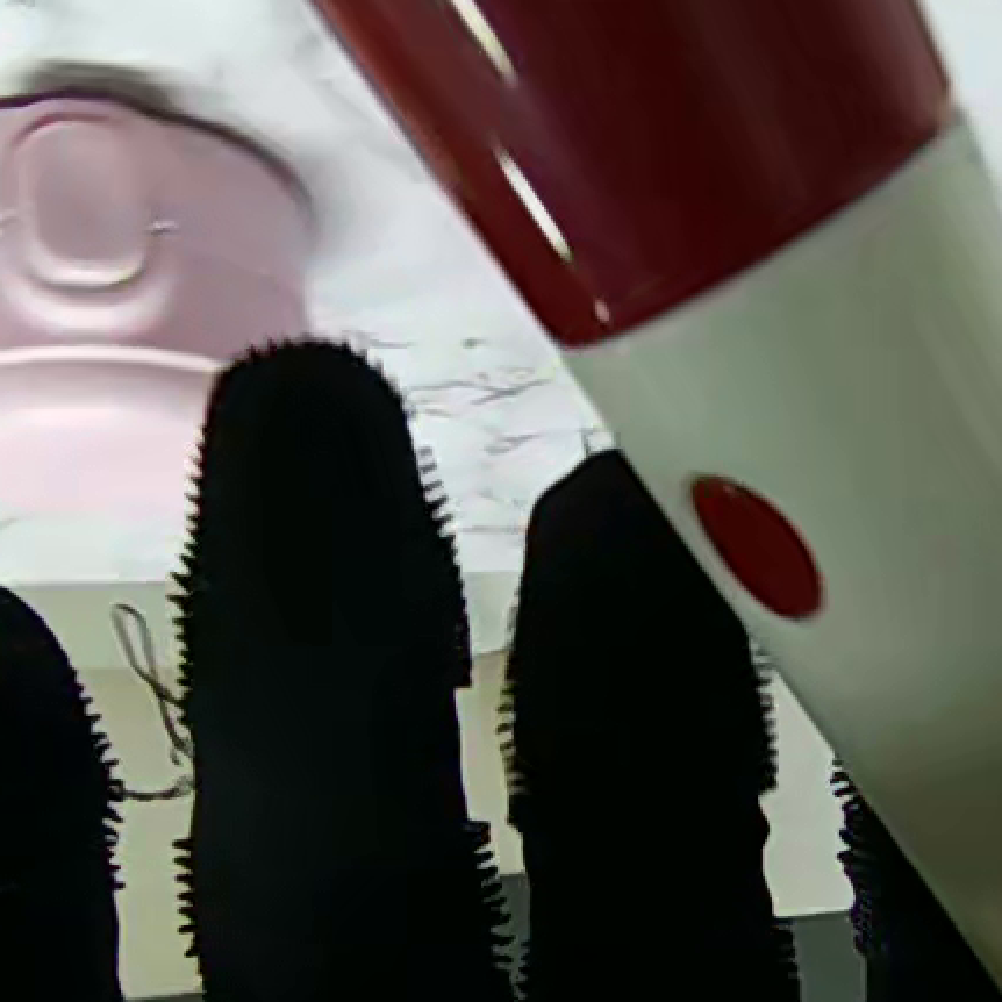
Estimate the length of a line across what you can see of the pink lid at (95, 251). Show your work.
Actual size ~ 6.5 cm
Edge pixels: (87, 510), (101, 96)
Size in pixels = sqrt((101 - 87)**2 + (510 - 96)**2) = 414 px
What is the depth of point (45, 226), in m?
0.175
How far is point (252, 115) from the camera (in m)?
0.191
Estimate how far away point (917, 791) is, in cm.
8.2
